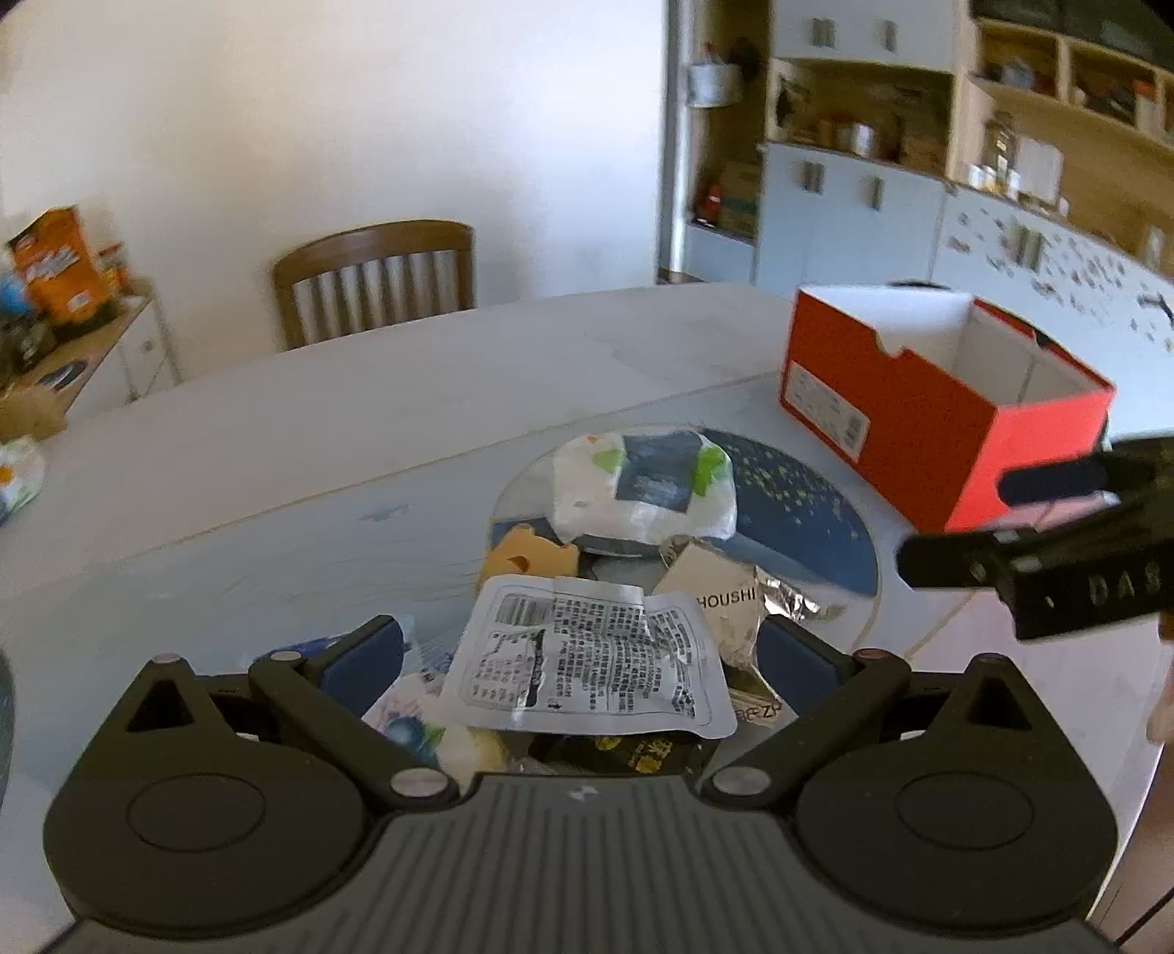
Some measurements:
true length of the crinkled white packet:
10.9 centimeters
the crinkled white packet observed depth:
20.8 centimeters
